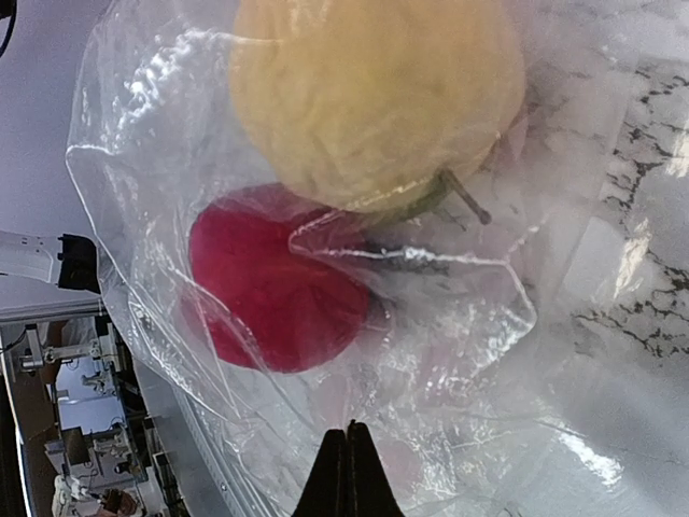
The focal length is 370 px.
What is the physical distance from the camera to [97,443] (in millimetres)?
2639

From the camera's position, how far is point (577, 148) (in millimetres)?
83

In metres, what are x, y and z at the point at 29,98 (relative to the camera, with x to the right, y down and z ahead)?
(-0.559, -0.287, 0.474)

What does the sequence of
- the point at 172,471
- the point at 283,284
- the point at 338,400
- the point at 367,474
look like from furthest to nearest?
the point at 172,471, the point at 338,400, the point at 283,284, the point at 367,474

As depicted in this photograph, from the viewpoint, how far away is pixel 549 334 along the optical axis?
0.093 meters

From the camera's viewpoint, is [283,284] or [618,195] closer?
[618,195]

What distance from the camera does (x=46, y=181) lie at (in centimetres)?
57.3

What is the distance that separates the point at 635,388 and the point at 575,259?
0.040 metres

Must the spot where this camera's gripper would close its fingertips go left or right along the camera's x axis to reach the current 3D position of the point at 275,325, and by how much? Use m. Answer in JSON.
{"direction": "left", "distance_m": 0.022}

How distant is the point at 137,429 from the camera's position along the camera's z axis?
9.719 ft

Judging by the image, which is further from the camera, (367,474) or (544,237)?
(544,237)

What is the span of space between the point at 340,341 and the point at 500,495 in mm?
84

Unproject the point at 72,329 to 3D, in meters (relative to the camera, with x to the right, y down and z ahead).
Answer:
(-1.132, 0.316, 1.303)

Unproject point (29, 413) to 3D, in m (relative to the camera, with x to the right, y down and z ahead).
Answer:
(-0.892, 0.459, 0.757)

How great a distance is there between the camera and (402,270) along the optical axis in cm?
12.9

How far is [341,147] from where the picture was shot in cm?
10.1

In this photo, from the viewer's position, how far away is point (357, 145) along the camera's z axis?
10.0cm

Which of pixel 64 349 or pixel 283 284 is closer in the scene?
pixel 283 284

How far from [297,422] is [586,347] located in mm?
167

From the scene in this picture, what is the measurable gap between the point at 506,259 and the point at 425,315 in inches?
1.41

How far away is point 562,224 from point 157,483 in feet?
3.857

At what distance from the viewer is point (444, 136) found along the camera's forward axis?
98mm

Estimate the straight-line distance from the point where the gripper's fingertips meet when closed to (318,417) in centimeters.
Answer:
9.8

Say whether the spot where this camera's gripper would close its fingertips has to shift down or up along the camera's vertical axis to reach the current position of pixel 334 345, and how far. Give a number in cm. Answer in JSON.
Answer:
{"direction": "up", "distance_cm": 1.9}

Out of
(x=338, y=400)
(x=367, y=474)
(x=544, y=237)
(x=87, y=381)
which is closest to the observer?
(x=367, y=474)

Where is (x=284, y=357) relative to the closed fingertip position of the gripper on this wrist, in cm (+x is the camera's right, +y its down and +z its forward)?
(-1.9, -1.6, 3.5)

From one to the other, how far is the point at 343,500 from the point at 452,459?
0.073 metres
